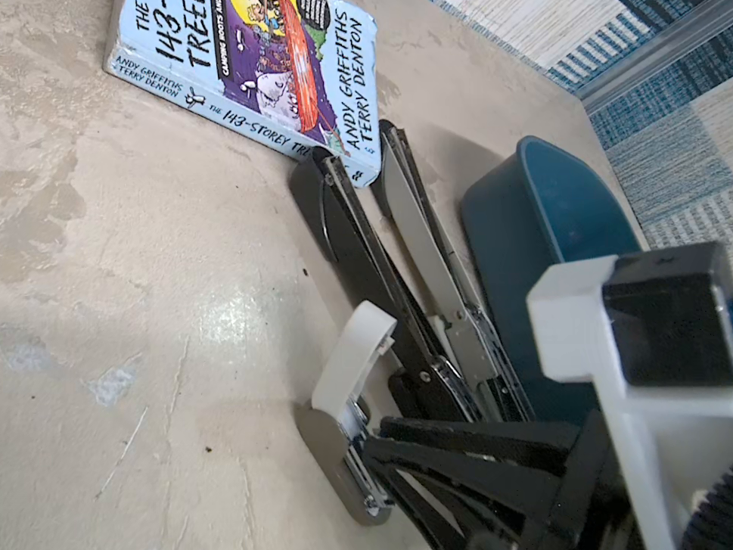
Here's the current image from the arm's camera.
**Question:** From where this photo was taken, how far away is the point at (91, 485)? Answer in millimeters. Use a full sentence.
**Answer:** The point at (91, 485) sits 175 mm from the camera.

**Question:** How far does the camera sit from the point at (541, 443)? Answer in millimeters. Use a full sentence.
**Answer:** The point at (541, 443) appears at a camera distance of 227 mm.

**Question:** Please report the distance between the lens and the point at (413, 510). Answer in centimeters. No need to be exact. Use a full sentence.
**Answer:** The camera is separated from the point at (413, 510) by 24 cm.

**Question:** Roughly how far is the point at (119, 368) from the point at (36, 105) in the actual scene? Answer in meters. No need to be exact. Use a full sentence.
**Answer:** The point at (119, 368) and the point at (36, 105) sit about 0.13 m from each other.

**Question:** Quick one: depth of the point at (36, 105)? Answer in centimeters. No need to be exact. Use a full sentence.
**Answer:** Seen from the camera, the point at (36, 105) lies at a depth of 22 cm.

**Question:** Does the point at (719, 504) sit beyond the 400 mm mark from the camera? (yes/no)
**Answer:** No

